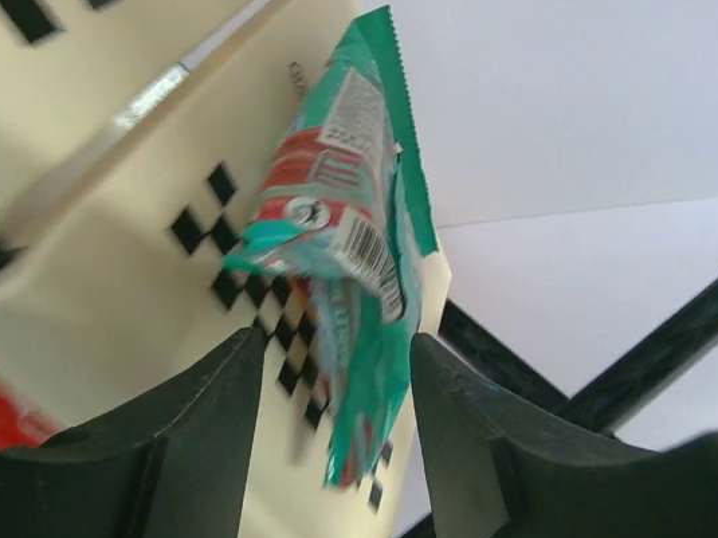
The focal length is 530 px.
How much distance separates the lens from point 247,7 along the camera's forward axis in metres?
0.210

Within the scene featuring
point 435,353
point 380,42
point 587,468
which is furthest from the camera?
point 380,42

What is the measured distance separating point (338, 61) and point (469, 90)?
14.23 inches

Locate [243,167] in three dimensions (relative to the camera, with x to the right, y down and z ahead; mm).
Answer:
(-41, -36, 187)

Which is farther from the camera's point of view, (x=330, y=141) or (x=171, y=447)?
(x=330, y=141)

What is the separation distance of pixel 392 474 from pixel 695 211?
514 mm

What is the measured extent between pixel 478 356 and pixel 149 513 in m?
0.324

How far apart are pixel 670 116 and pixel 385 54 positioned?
415 mm

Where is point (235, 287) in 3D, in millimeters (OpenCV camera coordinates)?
(-42, 6, 178)

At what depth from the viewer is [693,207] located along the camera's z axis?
1.984 ft

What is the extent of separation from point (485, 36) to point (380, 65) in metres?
0.304

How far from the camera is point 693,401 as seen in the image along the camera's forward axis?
0.511m

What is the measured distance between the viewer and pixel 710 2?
443mm

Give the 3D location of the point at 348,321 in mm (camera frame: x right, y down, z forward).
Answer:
(-4, 19, 193)

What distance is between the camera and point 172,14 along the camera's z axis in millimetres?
162

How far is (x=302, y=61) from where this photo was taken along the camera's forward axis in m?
0.229

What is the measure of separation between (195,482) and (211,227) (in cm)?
10.1

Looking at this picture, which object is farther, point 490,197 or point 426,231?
point 490,197

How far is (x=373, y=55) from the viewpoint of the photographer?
235 mm

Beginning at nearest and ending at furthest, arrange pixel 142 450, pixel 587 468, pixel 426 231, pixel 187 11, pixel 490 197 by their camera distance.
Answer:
pixel 587 468 → pixel 142 450 → pixel 187 11 → pixel 426 231 → pixel 490 197

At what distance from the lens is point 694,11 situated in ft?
1.476

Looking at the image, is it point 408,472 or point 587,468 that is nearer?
point 587,468

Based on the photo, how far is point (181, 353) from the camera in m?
0.150
